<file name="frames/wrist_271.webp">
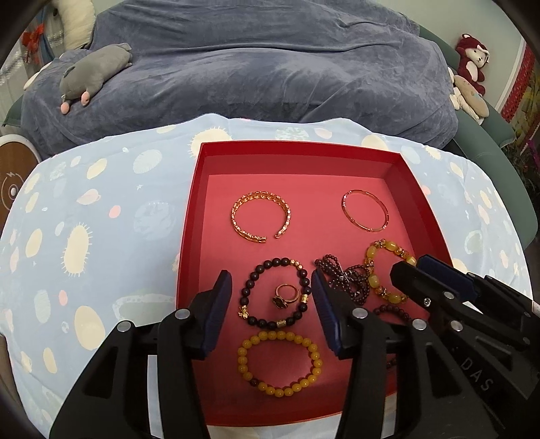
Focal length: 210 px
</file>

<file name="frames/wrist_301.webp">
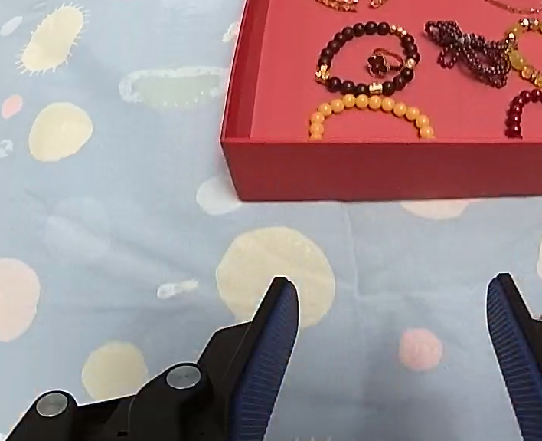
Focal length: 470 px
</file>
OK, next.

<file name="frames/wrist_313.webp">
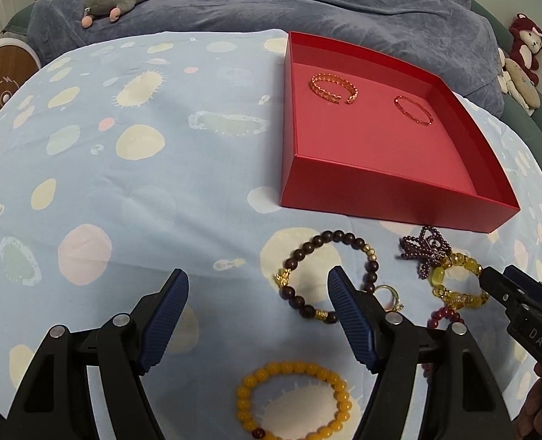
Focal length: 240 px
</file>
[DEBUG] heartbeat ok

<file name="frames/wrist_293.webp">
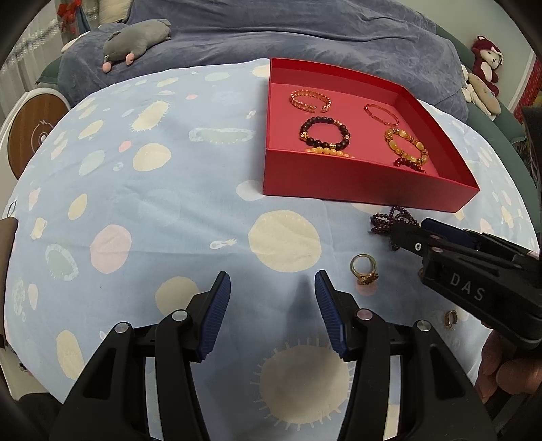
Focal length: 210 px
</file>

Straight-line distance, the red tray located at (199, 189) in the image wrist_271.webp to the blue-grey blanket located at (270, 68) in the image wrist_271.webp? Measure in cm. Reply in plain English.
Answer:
Taking depth into account, the red tray located at (199, 189) in the image wrist_271.webp and the blue-grey blanket located at (270, 68) in the image wrist_271.webp are 63.9 cm apart.
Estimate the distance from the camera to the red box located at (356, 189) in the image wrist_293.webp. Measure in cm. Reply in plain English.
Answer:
Seen from the camera, the red box located at (356, 189) in the image wrist_293.webp lies at a depth of 16.0 cm.
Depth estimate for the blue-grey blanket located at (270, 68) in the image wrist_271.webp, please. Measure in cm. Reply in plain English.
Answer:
The depth of the blue-grey blanket located at (270, 68) in the image wrist_271.webp is 58.4 cm.
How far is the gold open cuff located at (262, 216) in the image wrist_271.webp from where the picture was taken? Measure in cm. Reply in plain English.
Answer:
The distance from the camera to the gold open cuff located at (262, 216) in the image wrist_271.webp is 21.0 cm.
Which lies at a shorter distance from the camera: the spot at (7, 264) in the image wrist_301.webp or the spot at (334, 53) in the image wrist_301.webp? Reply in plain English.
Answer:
Between the spot at (334, 53) in the image wrist_301.webp and the spot at (7, 264) in the image wrist_301.webp, the nearer to the camera turns out to be the spot at (7, 264) in the image wrist_301.webp.
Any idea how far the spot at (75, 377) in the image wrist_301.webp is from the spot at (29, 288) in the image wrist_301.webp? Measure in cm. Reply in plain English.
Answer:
The direct distance between the spot at (75, 377) in the image wrist_301.webp and the spot at (29, 288) in the image wrist_301.webp works out to 5.4 cm.
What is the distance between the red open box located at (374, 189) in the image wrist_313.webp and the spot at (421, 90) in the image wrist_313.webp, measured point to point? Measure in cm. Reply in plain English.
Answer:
The direct distance between the red open box located at (374, 189) in the image wrist_313.webp and the spot at (421, 90) in the image wrist_313.webp works out to 28.3 cm.
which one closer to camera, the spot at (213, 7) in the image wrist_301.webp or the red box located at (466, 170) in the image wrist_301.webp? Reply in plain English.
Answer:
Looking at the spot at (213, 7) in the image wrist_301.webp and the red box located at (466, 170) in the image wrist_301.webp, what sits nearer the lens is the red box located at (466, 170) in the image wrist_301.webp.
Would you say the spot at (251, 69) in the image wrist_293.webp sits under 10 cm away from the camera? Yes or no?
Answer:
no
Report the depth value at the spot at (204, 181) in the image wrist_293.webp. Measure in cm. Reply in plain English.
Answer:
The spot at (204, 181) in the image wrist_293.webp has a depth from the camera of 17.5 cm.
